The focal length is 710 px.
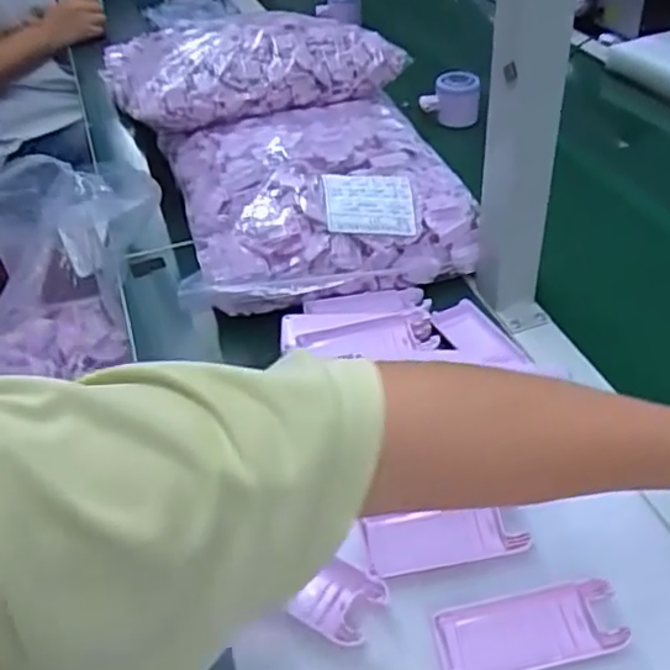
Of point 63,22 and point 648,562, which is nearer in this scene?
point 648,562

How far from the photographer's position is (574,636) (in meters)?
0.396

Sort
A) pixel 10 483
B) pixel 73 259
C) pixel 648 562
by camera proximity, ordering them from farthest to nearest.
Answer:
pixel 73 259 > pixel 648 562 > pixel 10 483

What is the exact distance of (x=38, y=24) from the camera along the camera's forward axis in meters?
1.100

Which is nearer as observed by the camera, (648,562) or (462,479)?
(462,479)

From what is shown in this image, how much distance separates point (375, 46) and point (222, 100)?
0.180m

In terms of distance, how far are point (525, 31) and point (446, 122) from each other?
465mm

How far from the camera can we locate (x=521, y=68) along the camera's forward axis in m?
0.480

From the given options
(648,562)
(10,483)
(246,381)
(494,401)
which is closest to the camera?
(10,483)

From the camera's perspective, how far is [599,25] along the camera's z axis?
109.8cm

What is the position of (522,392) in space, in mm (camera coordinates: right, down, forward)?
(86, 27, 322)

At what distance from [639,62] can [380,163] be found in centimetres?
54.4

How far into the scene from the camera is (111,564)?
23.4 centimetres

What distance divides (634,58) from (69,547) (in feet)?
3.320

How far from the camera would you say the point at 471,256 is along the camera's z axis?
63.9 cm

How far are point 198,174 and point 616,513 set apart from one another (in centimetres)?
48.8

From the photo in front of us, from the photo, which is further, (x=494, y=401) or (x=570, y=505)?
(x=570, y=505)

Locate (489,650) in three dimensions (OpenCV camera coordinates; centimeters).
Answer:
(8.6, 17.4, 39.4)

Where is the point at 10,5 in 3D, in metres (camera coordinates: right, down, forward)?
(-0.466, -0.478, 1.072)

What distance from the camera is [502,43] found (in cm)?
47.4

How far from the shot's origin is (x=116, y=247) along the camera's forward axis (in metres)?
0.699

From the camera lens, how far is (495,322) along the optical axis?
24.17 inches
